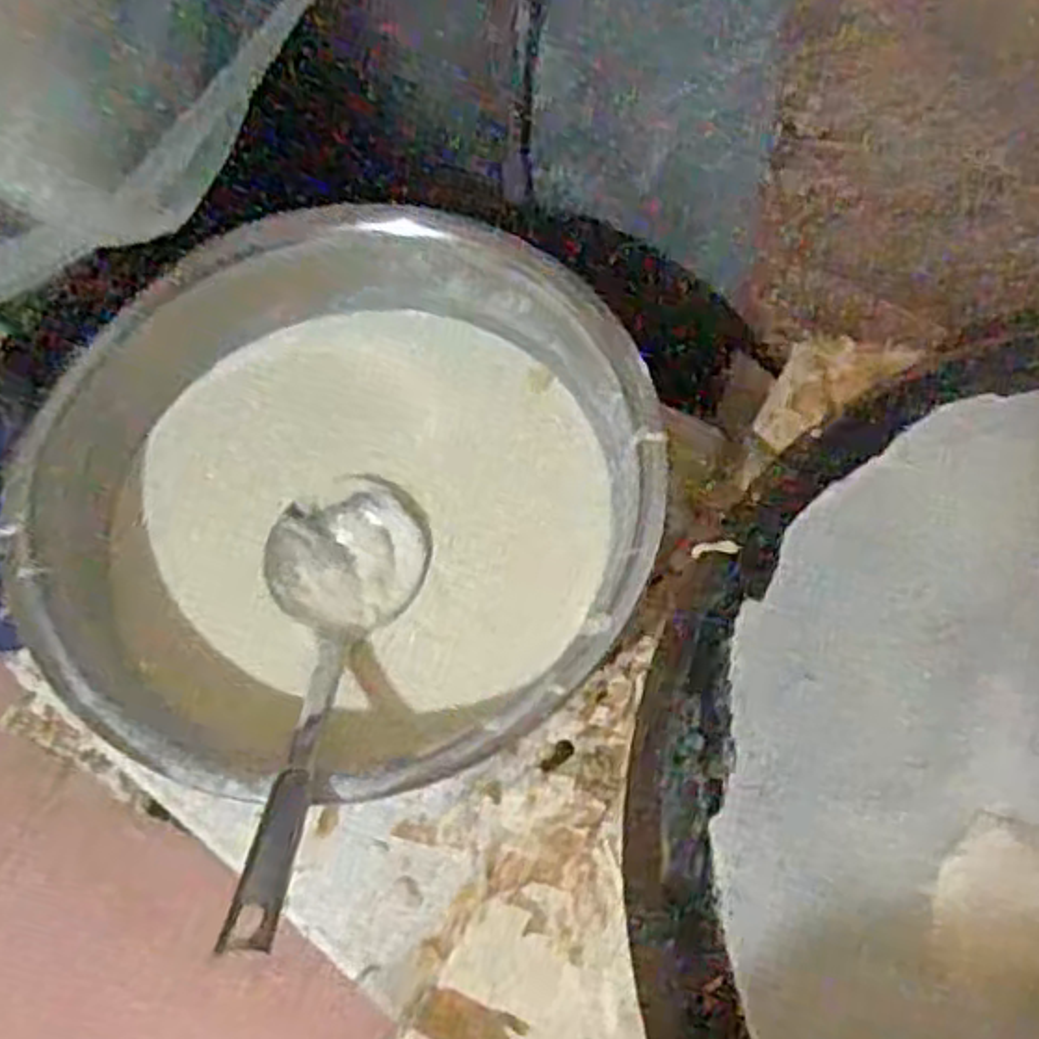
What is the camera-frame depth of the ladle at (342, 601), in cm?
66.2
